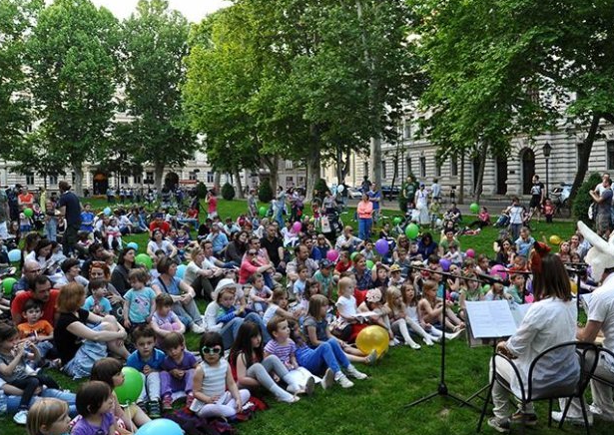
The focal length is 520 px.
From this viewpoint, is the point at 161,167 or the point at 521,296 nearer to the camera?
the point at 521,296

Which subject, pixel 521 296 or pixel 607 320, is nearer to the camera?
pixel 607 320

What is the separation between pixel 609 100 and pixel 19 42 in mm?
44219

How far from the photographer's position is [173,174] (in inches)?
2537

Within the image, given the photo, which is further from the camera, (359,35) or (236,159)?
(236,159)

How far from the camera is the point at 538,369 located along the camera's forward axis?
14.4 ft

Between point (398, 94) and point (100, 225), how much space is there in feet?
57.3

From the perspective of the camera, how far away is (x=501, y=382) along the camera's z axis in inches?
191

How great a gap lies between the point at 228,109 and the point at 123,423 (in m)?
29.7

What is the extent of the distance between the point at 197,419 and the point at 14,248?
36.7 feet

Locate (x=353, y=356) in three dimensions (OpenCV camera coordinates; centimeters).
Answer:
(67, 197, 744)

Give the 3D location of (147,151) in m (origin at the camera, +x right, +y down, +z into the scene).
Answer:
(-14.27, -5.99, 47.80)

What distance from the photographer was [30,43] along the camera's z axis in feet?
138

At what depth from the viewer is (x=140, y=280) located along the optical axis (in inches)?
313

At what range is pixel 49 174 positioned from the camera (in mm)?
48750

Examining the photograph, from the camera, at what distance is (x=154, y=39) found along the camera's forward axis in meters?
48.0

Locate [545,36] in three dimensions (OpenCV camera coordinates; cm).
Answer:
(798, -606, 1686)

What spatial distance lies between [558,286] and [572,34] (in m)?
16.3

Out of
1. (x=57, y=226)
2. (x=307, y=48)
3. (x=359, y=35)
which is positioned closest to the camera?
(x=57, y=226)

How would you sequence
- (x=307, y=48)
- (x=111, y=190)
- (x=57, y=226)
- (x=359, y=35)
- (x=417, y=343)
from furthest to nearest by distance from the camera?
(x=111, y=190) > (x=307, y=48) > (x=359, y=35) > (x=57, y=226) > (x=417, y=343)

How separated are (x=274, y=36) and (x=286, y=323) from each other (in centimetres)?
2810

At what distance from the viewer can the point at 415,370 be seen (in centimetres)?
700

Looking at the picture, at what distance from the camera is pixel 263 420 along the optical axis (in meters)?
5.61
